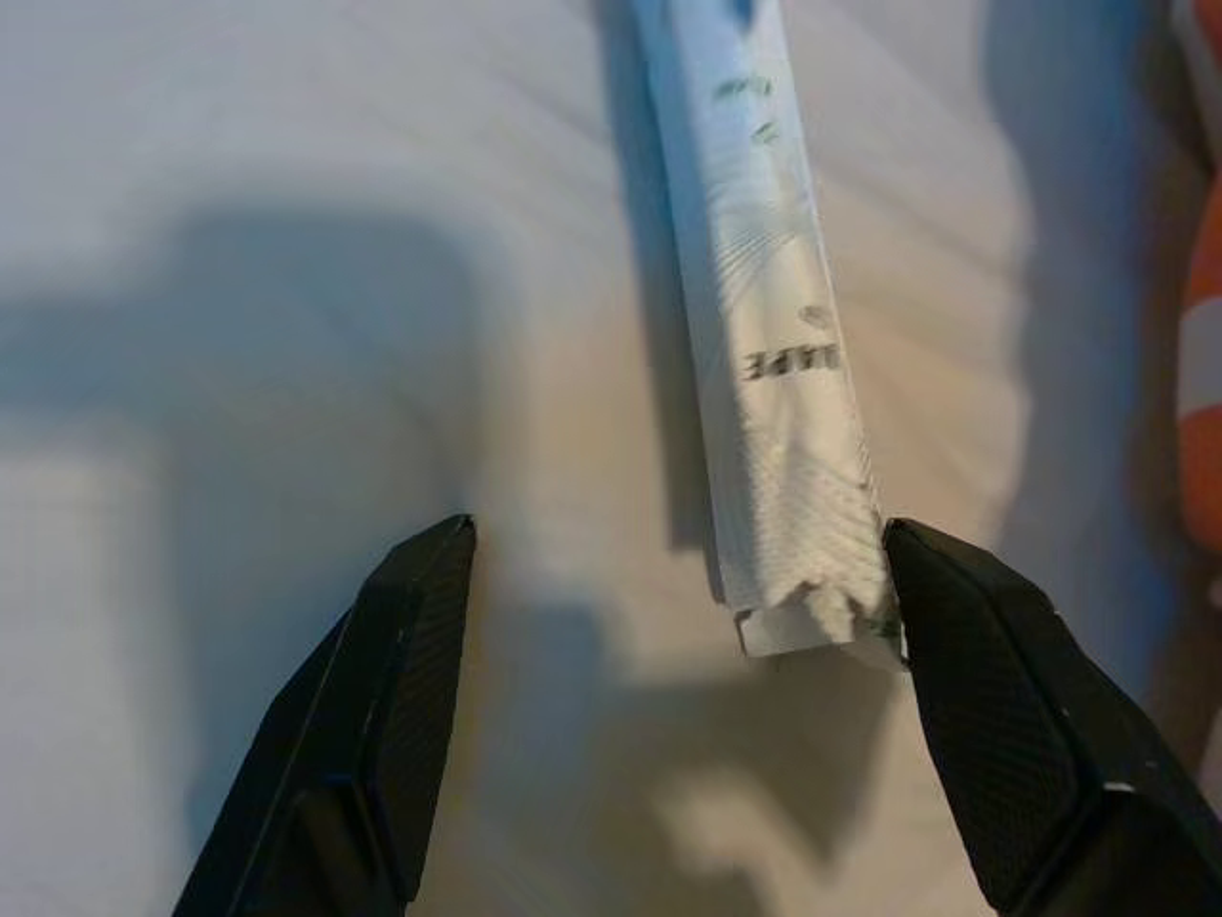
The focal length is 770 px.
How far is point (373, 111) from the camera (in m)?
0.11
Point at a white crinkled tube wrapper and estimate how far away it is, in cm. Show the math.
Pixel: (762, 346)
Endpoints: (691, 347), (836, 322)
Apparent size = sqrt((836 - 691)**2 + (347 - 322)**2) = 147 px
Physical size ~ 1.9 cm
Depth = focal length * physical size / apparent size = 770 * 1.9 / 147 = 10.0 cm
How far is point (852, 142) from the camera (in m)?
0.14
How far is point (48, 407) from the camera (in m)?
0.09
